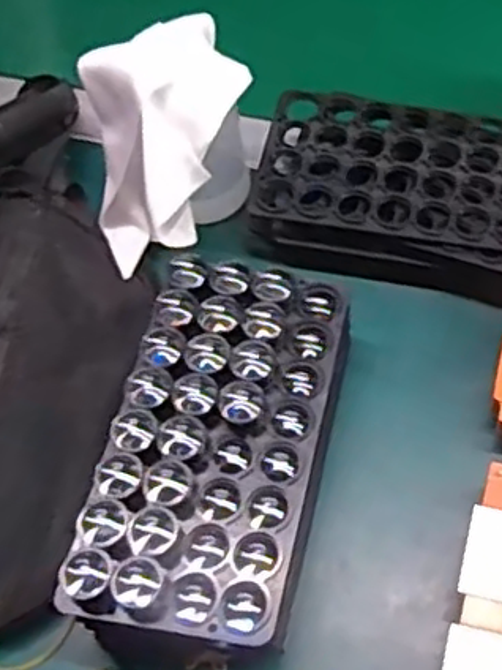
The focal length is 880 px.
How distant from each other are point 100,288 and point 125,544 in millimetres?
186

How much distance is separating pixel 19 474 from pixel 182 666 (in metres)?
0.142

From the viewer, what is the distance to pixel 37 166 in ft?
1.923

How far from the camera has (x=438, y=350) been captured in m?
0.527

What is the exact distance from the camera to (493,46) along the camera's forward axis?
87.8 centimetres

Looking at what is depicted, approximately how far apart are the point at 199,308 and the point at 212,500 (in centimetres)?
10.2

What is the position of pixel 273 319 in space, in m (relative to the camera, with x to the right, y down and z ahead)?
(0.013, -0.008, 0.467)

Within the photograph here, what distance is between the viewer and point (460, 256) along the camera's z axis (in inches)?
20.05

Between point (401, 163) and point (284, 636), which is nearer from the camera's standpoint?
point (284, 636)

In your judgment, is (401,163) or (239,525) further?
(401,163)

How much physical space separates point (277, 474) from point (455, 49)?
643mm

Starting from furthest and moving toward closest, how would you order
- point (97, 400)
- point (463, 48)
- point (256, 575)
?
point (463, 48) > point (97, 400) > point (256, 575)

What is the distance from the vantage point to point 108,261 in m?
0.558

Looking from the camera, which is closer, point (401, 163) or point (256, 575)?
point (256, 575)

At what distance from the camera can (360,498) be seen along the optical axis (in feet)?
1.580

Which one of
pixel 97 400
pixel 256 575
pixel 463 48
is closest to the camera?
pixel 256 575

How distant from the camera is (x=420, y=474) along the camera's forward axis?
48.7cm

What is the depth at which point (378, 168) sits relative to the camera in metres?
0.532

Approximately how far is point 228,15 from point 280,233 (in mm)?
591

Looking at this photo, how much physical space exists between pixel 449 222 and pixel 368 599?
220mm

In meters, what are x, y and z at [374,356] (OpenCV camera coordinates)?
(0.075, 0.013, 0.526)

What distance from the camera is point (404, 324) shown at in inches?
21.08

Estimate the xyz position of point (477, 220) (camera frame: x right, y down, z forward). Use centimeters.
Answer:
(13.4, -6.8, 50.9)
